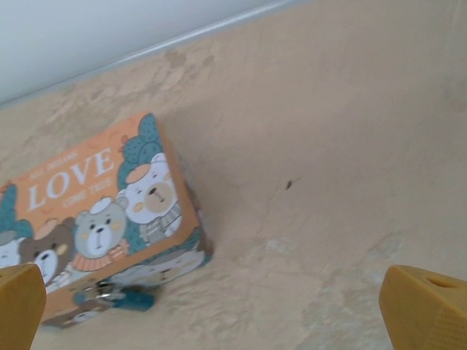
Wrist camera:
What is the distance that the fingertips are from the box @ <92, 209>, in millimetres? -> Around 187 millimetres to the box @ <92, 209>.
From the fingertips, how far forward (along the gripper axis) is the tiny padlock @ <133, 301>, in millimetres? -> About 114 millimetres.
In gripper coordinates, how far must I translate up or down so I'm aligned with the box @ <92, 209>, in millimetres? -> The TCP, moving up or down in the gripper's own frame to center on the box @ <92, 209>, needs to go 72 millimetres down.
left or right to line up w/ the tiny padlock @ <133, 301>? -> Left.
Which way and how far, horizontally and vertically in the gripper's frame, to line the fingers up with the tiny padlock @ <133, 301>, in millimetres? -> Go 63 millimetres to the left and 137 millimetres down.
